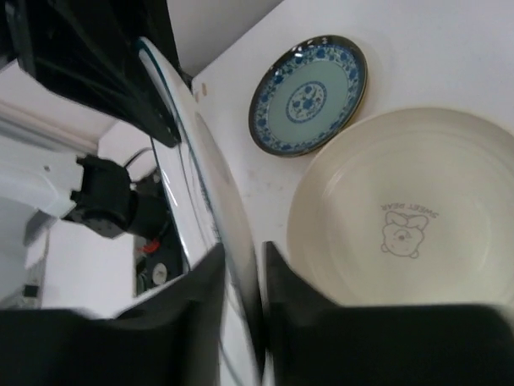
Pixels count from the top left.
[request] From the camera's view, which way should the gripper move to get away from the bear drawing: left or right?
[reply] Left.
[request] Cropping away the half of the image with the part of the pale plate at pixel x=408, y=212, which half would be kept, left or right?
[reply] Left.
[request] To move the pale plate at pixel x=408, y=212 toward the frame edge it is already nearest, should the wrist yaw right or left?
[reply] Left.
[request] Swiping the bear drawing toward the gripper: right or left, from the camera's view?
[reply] Left.
